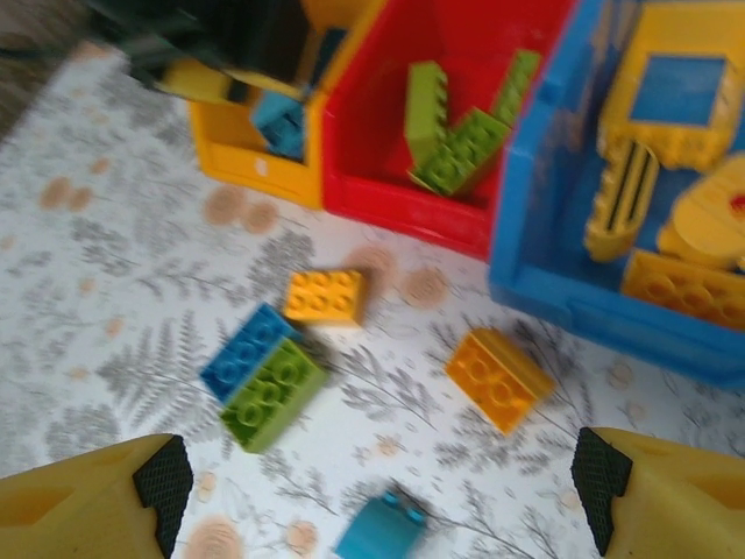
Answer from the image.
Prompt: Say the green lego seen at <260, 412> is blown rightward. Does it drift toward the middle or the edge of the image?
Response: the middle

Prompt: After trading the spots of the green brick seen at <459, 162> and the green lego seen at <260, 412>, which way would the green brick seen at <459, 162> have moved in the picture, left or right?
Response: left

